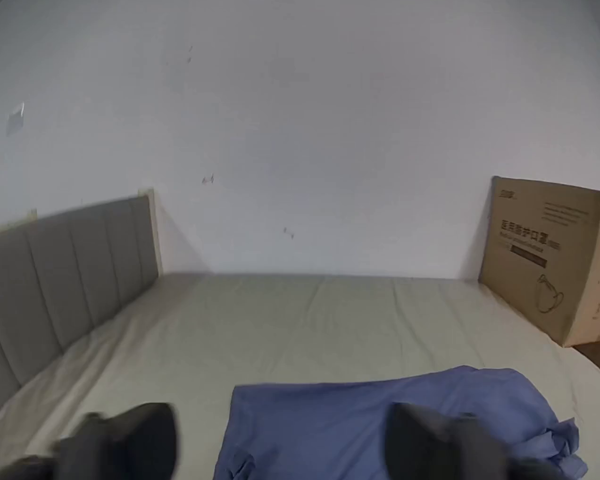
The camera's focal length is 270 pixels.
[INFO] camera-nearest of the spot at [335, 185] and the spot at [429, 308]: the spot at [429, 308]
[INFO] the spot at [285, 165] z-depth: 104.5 cm
[INFO] depth at the spot at [154, 231]: 106.6 cm
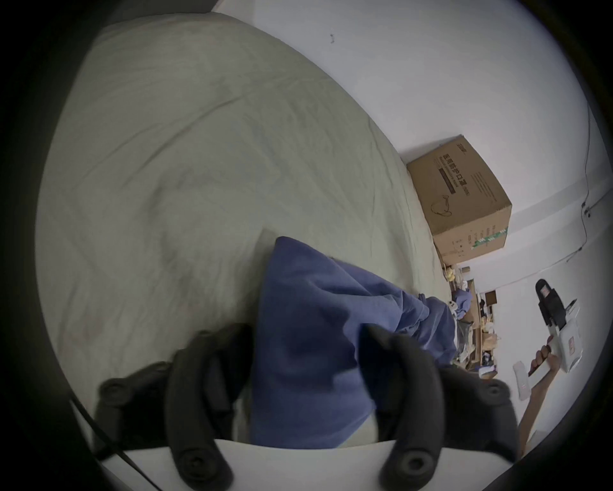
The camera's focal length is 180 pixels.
[INFO] camera-nearest of the spot at [217, 164] and the spot at [334, 89]: the spot at [217, 164]
[INFO] the spot at [258, 98] z-depth: 18.1 cm
[INFO] depth at the spot at [241, 216]: 12.2 cm
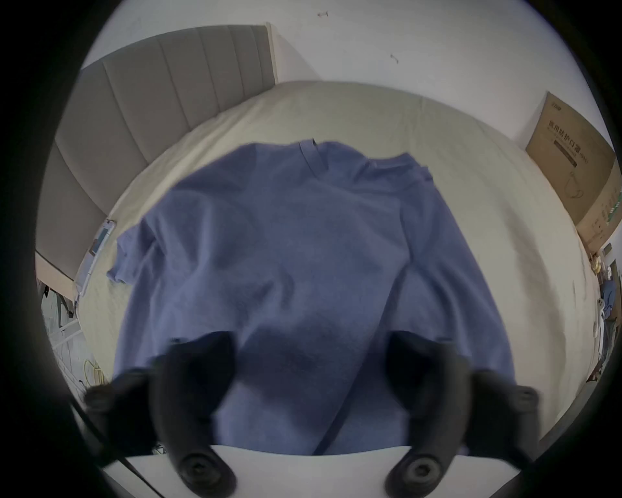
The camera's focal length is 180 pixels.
[INFO] camera-nearest of the spot at [163, 173] and the spot at [215, 259]: the spot at [215, 259]
[INFO] the spot at [255, 313] z-depth: 11.7 cm
[INFO] depth at the spot at [384, 273]: 13.1 cm
